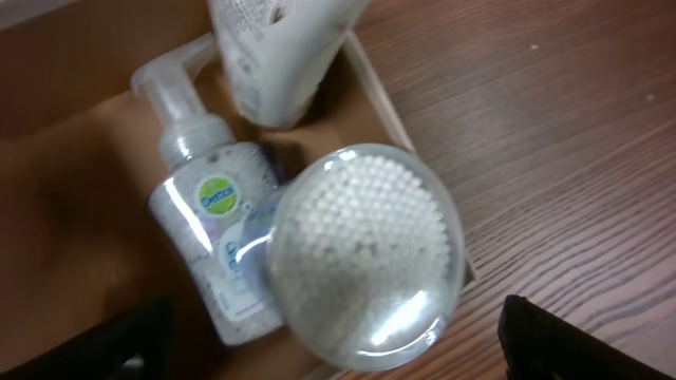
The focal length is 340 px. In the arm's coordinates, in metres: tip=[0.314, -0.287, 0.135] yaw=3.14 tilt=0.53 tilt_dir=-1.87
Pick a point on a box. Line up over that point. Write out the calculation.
Box: pixel (90, 259)
Going straight down, the gripper lands at: (327, 295)
Error right in the picture: about -0.133 m
Error up in the picture: about -0.004 m
Picture right, in the arm's axes = (cos(yaw), sin(yaw)) = (cos(3.14), sin(3.14)) = (-1.000, 0.002)
Picture up, in the arm's axes = (-sin(yaw), cos(yaw)) = (-0.002, -1.000)
Move = error right * picture right + error up * picture up = -0.133 * (-1.000, 0.002) + (-0.004) * (-0.002, -1.000) = (0.133, 0.004) m
Goal = tip + move = (0.314, -0.287) + (0.133, 0.004) = (0.447, -0.283) m
Length of the move = sqrt(0.133^2 + 0.004^2) = 0.133 m
Lined up before the move (within 0.02 m)? 0.133 >= 0.02, so no
